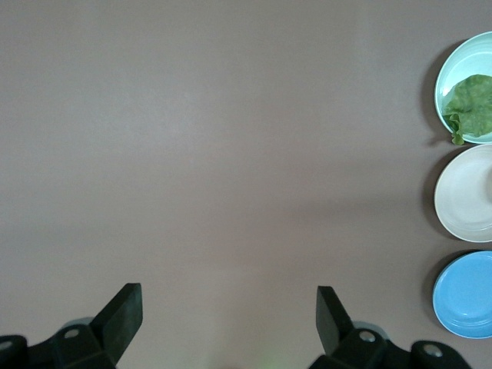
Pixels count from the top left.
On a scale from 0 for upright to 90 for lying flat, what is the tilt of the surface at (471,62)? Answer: 85 deg.
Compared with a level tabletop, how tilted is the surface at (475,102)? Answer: 9 deg.
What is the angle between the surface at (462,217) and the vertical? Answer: 83 deg.
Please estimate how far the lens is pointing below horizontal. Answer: 81 deg.
